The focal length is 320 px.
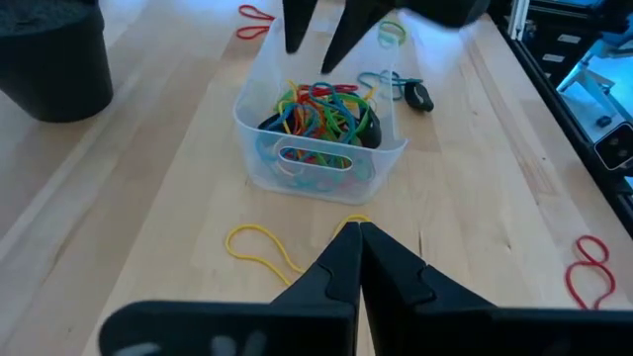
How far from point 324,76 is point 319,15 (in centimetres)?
18.6

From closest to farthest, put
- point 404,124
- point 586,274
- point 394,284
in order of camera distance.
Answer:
1. point 394,284
2. point 586,274
3. point 404,124

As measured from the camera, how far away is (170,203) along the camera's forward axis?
0.920ft

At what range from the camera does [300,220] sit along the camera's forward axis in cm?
28.7

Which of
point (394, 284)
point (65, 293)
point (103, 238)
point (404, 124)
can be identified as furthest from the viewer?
point (404, 124)

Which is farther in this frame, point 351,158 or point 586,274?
point 586,274

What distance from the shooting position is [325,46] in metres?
0.482

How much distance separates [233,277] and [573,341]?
0.784 ft

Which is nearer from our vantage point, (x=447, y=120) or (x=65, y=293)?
(x=65, y=293)

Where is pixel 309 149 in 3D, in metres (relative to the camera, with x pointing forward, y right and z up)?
(0.246, -0.008, 0.025)

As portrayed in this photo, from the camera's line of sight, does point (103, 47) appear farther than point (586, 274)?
Yes

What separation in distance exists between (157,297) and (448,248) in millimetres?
241

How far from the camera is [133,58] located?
1.327ft

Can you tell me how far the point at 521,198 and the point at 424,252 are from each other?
14.1 cm

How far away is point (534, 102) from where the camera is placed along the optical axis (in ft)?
1.509

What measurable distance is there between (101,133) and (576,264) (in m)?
0.475

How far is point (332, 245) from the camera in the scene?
0.280ft

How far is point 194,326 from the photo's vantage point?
3.5 centimetres

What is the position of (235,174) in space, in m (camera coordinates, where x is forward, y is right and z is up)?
(0.310, -0.081, 0.007)

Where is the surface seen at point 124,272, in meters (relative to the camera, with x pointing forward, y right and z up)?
(0.238, -0.146, -0.068)

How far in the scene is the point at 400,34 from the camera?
1.778 feet

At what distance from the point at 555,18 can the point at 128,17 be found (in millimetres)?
780

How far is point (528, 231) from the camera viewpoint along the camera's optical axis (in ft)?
1.019
